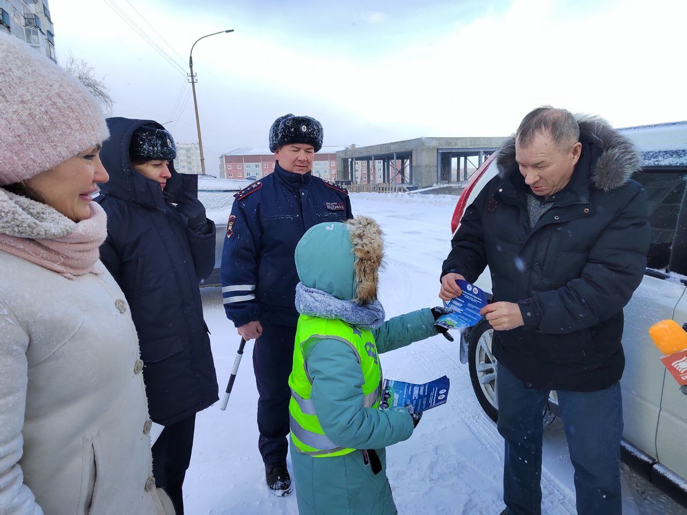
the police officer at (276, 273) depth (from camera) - 6.7 feet
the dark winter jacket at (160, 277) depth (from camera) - 5.2 feet
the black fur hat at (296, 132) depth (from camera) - 6.9 feet
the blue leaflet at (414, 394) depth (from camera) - 4.7 feet
